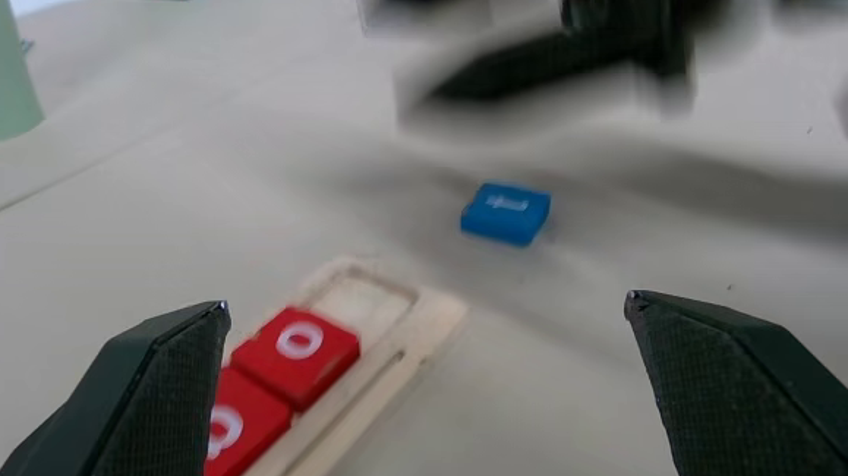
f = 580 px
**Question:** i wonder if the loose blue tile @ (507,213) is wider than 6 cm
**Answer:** No.

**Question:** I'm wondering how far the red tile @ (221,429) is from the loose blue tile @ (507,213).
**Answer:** 13.9 cm.

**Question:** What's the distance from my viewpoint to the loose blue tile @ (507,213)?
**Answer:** 23.2 cm.

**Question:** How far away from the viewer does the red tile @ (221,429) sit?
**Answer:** 15.6 cm.

